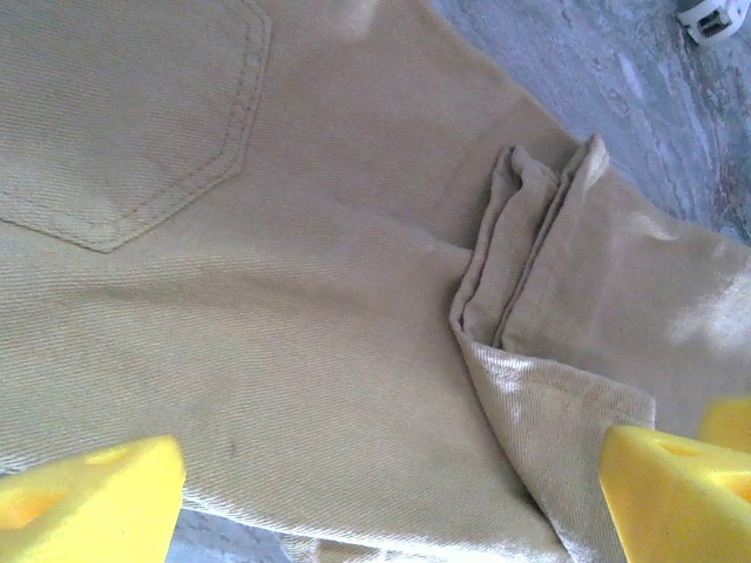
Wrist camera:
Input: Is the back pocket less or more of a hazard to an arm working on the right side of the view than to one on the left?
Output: less
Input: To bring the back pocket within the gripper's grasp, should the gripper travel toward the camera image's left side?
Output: yes
